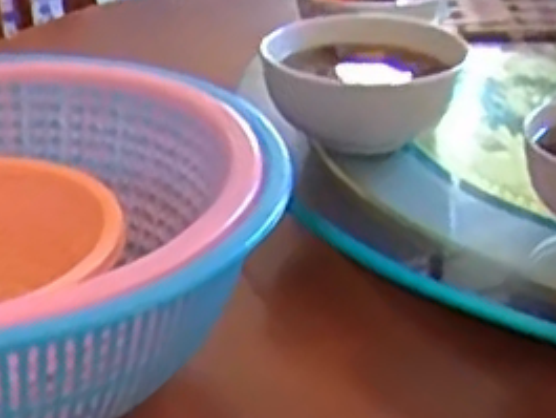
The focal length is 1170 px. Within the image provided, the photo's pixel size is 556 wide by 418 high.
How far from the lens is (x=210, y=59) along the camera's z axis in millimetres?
1306

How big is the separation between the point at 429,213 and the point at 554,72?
191mm

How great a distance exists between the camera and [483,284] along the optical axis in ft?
2.066

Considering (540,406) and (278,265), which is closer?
(540,406)

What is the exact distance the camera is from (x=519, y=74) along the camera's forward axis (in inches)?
34.66

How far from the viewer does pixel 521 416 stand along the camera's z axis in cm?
62.6

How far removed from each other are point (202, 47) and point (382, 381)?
2.307 feet

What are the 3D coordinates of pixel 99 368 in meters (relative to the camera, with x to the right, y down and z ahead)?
(-0.072, 0.064, 0.472)

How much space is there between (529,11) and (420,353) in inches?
15.60

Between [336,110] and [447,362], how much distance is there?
17.7 centimetres

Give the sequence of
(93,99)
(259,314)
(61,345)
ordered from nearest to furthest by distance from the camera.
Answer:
(61,345) < (93,99) < (259,314)

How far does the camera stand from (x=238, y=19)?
1245 mm

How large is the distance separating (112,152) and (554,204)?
0.245m

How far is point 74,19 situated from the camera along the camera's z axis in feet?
4.659

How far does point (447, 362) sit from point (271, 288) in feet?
0.409

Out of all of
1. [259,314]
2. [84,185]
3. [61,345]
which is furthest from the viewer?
[259,314]

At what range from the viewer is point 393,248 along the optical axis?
2.185 ft

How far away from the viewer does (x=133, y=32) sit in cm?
137.0

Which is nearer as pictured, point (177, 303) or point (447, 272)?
point (177, 303)

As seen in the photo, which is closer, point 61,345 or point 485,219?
point 61,345

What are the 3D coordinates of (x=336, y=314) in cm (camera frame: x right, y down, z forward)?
(3.4, 6.2, 68.9)

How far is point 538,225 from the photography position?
654mm

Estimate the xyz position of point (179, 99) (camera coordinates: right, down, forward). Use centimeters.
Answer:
(-5.2, -5.7, 61.5)
